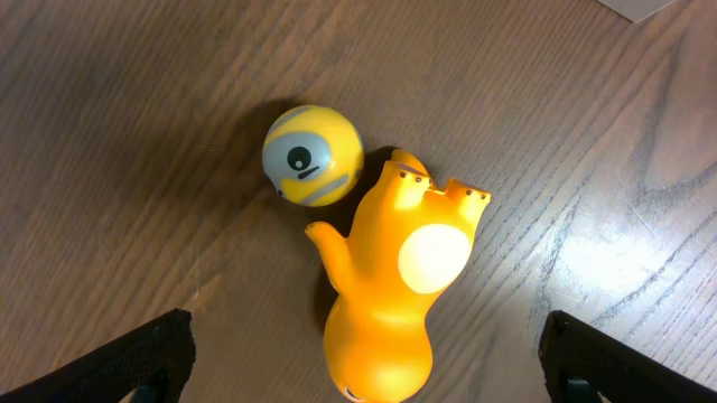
In standard image coordinates, where y grows downward, which of the orange toy or the ball has the smaller y value?
Answer: the ball
If this photo were rotated 180 degrees, which would then sit nearer the bottom edge, the ball or the orange toy?
Answer: the ball
